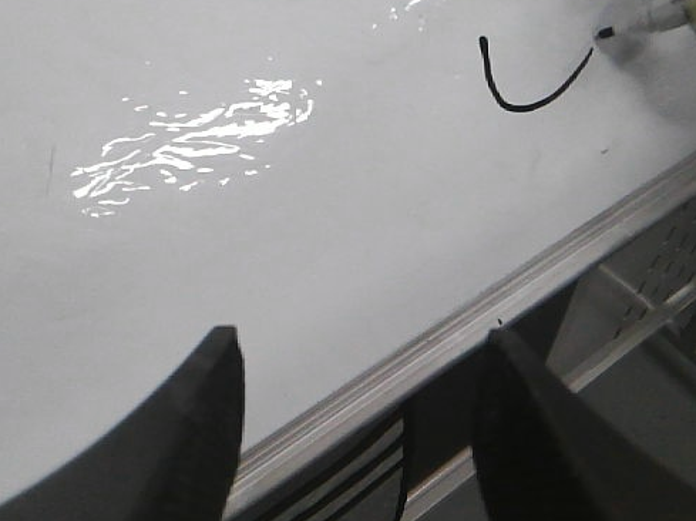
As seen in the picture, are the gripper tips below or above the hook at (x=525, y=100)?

Below.

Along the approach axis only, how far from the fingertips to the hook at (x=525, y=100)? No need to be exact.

0.21 metres.

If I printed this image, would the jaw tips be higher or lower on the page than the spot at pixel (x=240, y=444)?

Higher.

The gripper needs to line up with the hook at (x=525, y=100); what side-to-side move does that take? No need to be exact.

0.08 metres right.

